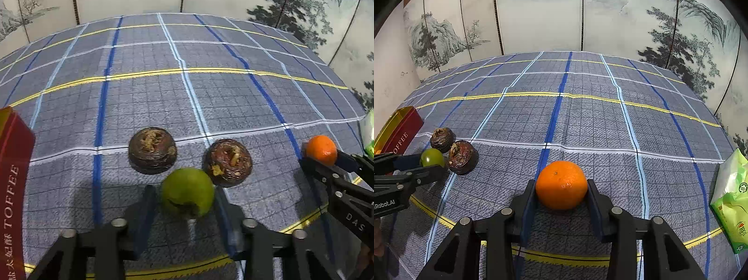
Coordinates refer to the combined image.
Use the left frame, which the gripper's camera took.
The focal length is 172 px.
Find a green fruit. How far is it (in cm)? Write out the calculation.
Location: (187, 192)
Opposite edges: (160, 191), (214, 194)
Span in the image = sqrt((214 - 160)^2 + (194 - 191)^2) = 54 px
Physical span: about 3.5 cm
Depth = focal length * physical span / span in the image = 172 * 3.5 / 54 = 11.1 cm
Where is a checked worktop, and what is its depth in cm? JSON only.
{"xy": [155, 90], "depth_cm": 19.3}
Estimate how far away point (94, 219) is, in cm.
11.2
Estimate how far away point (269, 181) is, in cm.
14.5
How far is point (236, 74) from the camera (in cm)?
23.0
